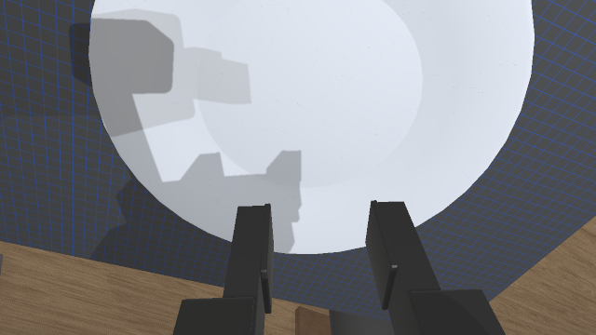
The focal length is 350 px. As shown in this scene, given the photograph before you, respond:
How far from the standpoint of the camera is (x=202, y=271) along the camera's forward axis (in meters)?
0.33

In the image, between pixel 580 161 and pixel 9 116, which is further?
pixel 580 161

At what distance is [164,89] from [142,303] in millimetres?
1821

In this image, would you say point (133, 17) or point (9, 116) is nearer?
point (133, 17)

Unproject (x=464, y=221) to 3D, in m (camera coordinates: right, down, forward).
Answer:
(0.142, 0.046, 0.297)

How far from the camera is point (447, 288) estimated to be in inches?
13.99

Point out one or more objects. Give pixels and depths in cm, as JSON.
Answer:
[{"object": "plate", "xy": [309, 105], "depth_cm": 22.6}]

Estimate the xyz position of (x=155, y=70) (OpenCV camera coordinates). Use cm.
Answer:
(-8.3, -5.7, 20.3)

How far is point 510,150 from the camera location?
0.832ft

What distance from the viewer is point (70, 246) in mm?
310

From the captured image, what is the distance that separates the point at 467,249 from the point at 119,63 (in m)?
0.31

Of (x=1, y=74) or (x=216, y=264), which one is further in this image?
(x=216, y=264)

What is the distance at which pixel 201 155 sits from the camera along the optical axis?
244 mm

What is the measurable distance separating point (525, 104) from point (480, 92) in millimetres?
48

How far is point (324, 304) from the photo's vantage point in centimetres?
37.0

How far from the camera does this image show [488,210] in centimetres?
29.0

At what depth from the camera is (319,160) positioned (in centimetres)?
25.2

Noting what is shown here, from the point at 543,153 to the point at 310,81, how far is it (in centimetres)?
18.2
